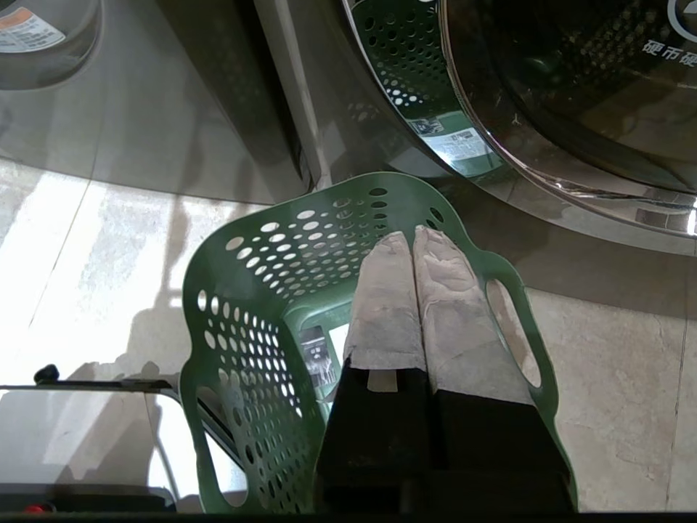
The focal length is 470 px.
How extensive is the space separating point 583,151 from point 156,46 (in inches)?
14.03

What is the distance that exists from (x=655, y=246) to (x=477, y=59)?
0.25m

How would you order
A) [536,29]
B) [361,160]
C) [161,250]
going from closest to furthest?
[536,29] → [361,160] → [161,250]

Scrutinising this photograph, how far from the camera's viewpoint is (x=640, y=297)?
65.4 cm

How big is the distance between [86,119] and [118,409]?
0.33 m

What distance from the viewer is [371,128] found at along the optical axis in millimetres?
376

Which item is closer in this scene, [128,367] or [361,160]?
[361,160]

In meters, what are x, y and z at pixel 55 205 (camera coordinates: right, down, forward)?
(-0.475, -0.091, 0.788)

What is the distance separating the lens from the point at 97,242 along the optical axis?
0.76 metres

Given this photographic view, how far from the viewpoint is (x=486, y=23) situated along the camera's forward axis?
0.26 meters

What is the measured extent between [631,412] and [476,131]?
1.757 ft

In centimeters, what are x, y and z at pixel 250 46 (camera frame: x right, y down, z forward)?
(-8.4, -18.7, 41.2)

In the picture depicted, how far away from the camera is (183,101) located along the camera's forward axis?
18.99 inches

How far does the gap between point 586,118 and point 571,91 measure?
0.03 m

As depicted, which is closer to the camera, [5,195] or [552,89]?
[552,89]

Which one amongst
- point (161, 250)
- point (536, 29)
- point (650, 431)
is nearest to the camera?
point (536, 29)

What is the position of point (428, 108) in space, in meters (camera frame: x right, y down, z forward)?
(0.056, -0.105, 0.317)

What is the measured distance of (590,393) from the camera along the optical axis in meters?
0.64

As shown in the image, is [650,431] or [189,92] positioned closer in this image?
[189,92]

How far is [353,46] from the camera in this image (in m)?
0.28

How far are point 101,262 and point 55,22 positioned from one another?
0.40m

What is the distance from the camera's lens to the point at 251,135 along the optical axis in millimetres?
540

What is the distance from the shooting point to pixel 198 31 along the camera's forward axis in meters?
0.38
